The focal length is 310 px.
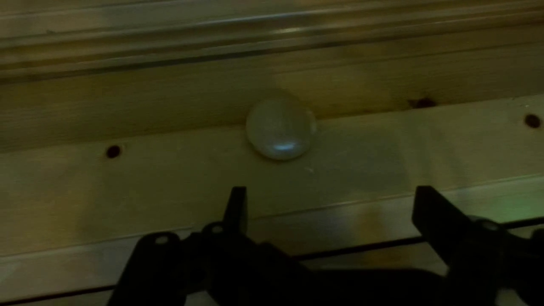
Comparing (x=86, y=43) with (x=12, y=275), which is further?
(x=86, y=43)

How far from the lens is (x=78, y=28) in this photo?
23.8cm

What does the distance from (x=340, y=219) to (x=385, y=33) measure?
0.153m

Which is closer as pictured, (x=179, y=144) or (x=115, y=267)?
(x=115, y=267)

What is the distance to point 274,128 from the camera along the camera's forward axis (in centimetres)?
19.1

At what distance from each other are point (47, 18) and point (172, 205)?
18.4 centimetres

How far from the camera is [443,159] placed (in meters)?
0.203

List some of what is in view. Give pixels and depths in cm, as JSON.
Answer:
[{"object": "round wooden knob", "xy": [280, 128], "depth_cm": 19.1}]

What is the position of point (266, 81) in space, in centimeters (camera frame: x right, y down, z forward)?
(-0.5, -5.3, 22.7)

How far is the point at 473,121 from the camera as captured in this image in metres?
0.215

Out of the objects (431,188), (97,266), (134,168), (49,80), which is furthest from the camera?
(49,80)

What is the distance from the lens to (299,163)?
19.9cm

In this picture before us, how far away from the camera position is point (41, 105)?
21.5cm

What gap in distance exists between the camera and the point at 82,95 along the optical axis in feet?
0.717

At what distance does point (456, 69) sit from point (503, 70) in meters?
0.036

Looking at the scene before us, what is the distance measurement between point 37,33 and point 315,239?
25.0 centimetres

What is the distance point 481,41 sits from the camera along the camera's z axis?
0.245 metres

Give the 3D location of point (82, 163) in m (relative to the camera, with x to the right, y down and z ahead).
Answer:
(-0.121, 0.006, 0.198)
